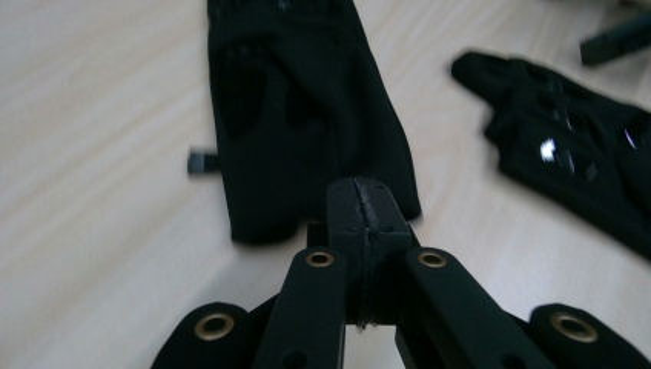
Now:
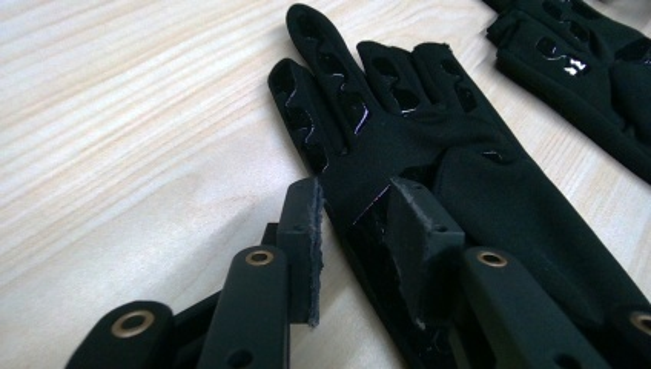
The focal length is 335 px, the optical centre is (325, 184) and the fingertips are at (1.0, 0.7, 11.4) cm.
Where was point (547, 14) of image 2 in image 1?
[542, 109]
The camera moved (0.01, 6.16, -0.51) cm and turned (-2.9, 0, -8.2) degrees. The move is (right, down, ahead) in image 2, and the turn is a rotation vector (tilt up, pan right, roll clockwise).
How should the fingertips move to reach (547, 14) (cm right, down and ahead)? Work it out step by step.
In image 1: (542, 109)
Lens distortion: small
Without the rotation = (542, 109) rotated by (2.9, 0, 8.2) degrees = (554, 123)
Parallax in y = 123 - 14 = 109 px
Pixels from centre = 123 - 184 = -61 px
Depth = (focal length · move down - pixels from centre · move ahead) / parallax = (335 · 6.16 - (-61) · (-0.51)) / 109 = (2063.6 - 31.11) / 109 = 2032.49 / 109 = 18.6 cm
Right of the camera ≈ 12.5 cm
Down from the camera ≈ -9.6 cm
From the fingertips = (right, down, depth) - fingertips = (12.5, -9.6, 18.6) - (1.0, 0.7, 11.4) = (11.5, -10.3, 7.2) cm
Between the fingers? no
